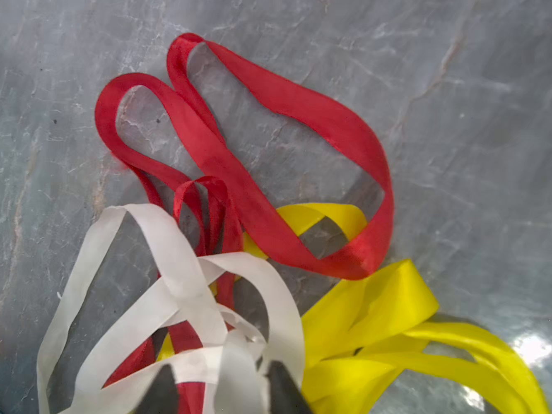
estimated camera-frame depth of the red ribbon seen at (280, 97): 15.8 cm
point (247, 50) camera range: 17.1 cm
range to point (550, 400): 12.2 cm
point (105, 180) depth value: 19.4 cm
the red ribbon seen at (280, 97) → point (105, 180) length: 14.3 cm
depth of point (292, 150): 15.7 cm
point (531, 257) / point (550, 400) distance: 4.8 cm
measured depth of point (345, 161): 14.9 cm
